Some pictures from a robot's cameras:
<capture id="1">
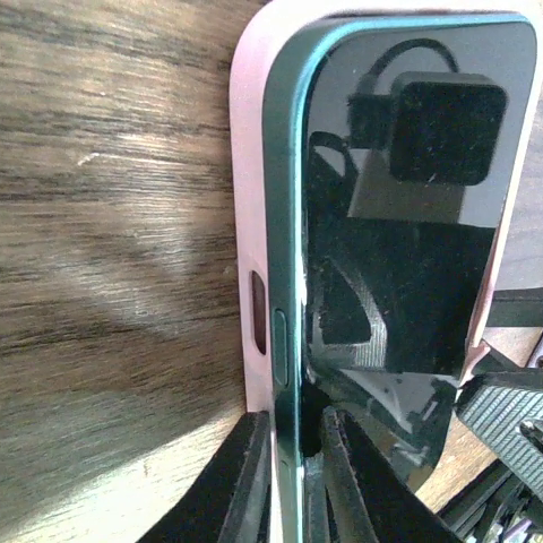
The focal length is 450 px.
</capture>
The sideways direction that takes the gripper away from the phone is left.
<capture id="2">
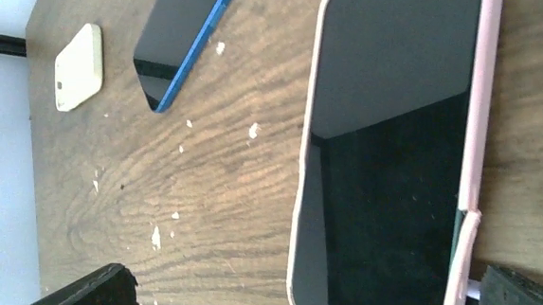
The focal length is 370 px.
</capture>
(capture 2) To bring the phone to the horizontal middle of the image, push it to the left.
